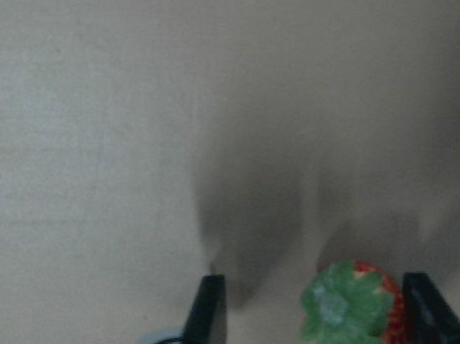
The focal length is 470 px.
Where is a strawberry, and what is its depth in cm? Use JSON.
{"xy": [353, 327], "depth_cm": 12.7}
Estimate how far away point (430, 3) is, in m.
0.13
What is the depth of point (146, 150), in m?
0.14
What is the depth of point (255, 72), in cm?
13.1
